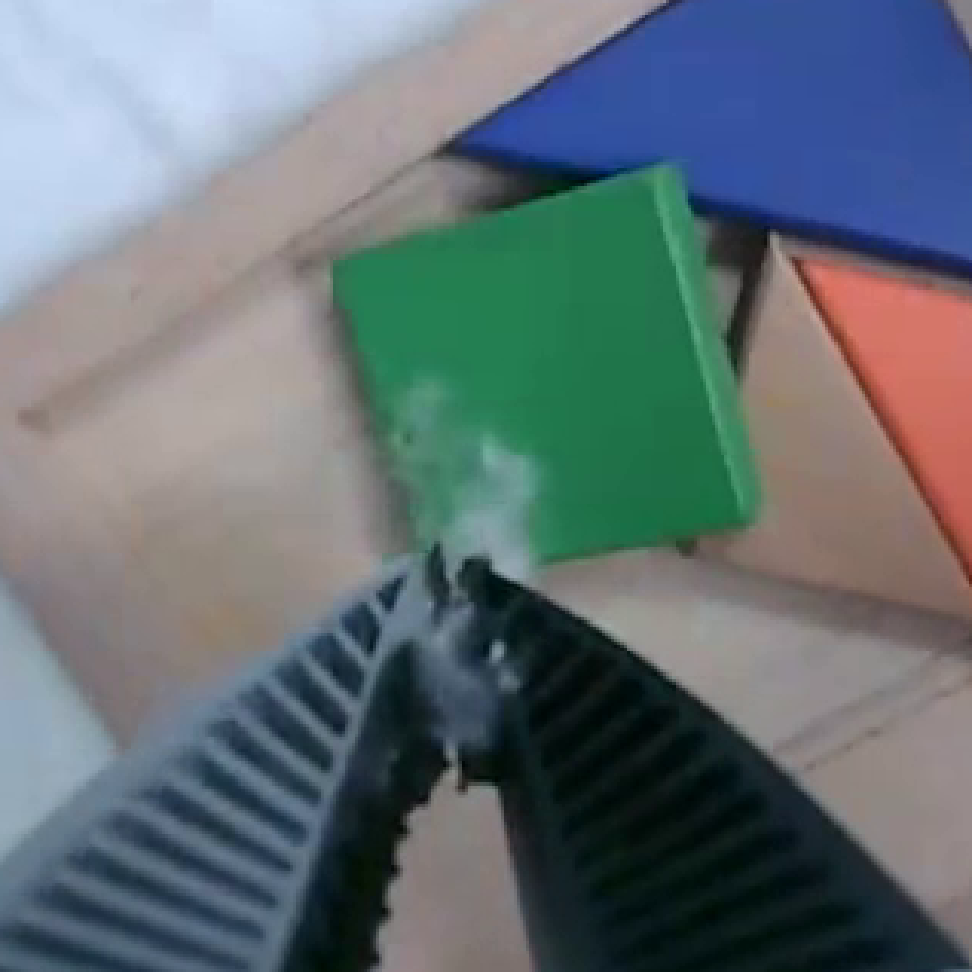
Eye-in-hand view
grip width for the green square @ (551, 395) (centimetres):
3.6
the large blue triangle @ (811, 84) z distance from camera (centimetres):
13.8
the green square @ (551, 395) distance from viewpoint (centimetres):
13.9
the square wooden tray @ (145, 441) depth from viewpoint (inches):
5.9
